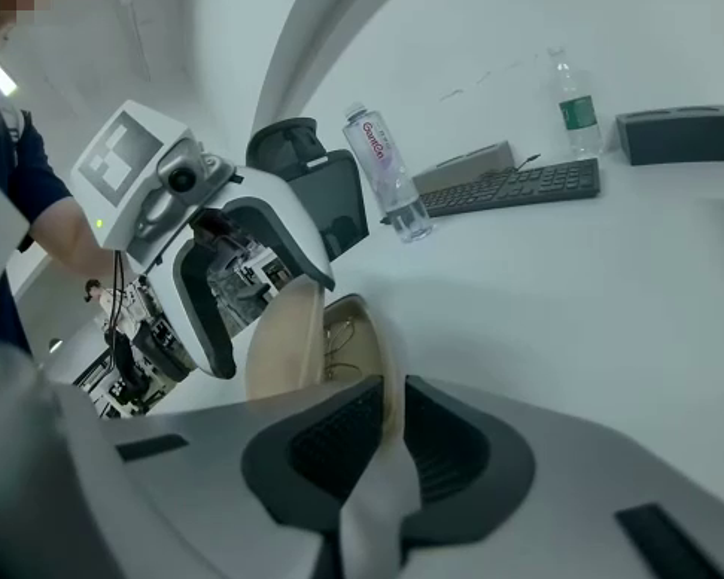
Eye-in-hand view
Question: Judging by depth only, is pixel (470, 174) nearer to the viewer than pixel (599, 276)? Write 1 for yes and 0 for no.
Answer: 0

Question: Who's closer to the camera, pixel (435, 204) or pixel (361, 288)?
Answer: pixel (361, 288)

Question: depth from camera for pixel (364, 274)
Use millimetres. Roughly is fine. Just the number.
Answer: 348

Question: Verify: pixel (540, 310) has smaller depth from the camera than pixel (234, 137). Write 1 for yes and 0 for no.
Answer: 1

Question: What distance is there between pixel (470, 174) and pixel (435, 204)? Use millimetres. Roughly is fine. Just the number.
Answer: 133

